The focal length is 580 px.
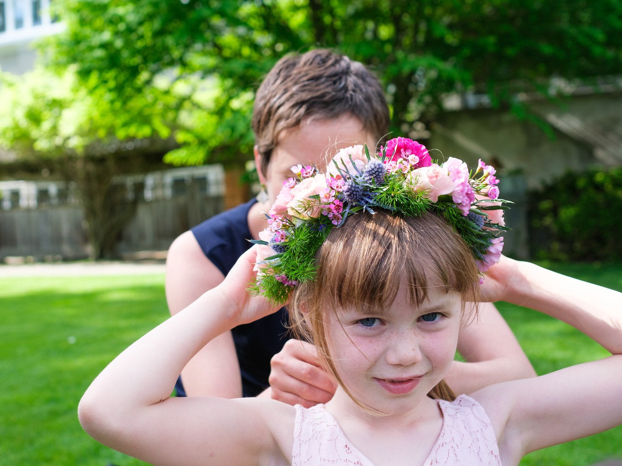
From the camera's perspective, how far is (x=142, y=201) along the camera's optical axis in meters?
14.8

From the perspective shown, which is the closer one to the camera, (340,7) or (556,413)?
(556,413)

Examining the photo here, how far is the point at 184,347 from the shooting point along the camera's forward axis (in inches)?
55.9

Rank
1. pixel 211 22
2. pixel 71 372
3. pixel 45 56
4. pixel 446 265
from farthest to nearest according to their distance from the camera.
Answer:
pixel 45 56
pixel 211 22
pixel 71 372
pixel 446 265

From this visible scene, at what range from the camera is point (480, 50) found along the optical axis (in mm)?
9012

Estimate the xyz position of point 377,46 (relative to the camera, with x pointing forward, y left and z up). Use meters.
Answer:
(8.81, -1.01, 2.83)

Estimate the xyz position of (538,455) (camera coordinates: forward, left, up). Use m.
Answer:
(3.46, -1.35, -1.33)

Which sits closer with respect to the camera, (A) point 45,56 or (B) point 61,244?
(A) point 45,56

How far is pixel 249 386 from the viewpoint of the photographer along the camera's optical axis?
233 cm

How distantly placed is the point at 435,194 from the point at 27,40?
24.8 meters

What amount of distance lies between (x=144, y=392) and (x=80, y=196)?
570 inches

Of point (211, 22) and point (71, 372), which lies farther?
point (211, 22)

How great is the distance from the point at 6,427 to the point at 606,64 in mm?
9841

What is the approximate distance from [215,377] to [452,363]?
0.77 m

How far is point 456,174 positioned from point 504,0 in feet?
27.3

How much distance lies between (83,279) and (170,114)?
11.9ft

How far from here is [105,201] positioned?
1480cm

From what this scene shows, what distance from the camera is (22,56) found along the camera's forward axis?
22711 mm

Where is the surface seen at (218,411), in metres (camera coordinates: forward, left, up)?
(1.41, 0.22, -0.43)

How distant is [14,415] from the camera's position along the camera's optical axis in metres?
4.35

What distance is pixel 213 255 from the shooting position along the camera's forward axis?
7.21ft

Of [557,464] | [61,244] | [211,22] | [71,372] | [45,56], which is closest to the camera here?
[557,464]

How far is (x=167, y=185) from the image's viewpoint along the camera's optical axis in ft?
49.6
